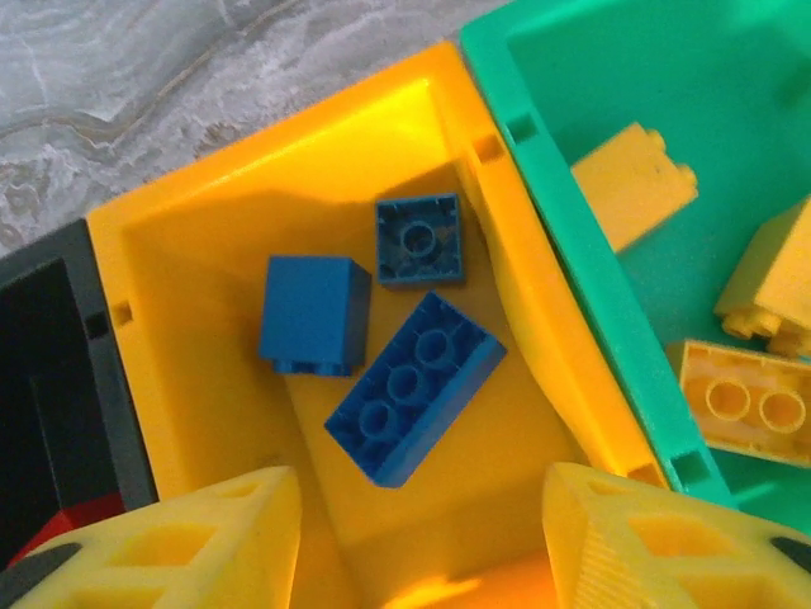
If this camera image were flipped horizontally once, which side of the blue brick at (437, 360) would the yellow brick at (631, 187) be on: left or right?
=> left
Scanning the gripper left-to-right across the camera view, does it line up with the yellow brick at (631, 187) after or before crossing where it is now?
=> after
